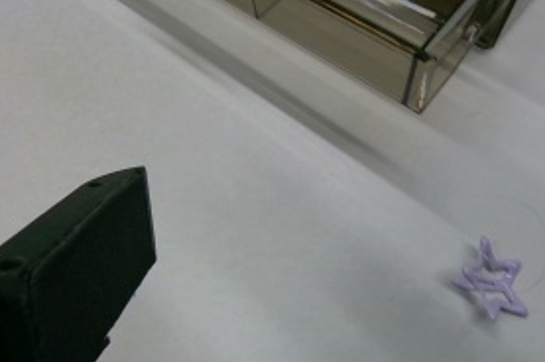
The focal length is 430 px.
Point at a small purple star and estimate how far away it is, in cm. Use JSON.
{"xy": [475, 280], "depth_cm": 15.0}
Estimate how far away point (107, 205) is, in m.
0.075
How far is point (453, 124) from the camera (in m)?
0.188
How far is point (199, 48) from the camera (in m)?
0.210
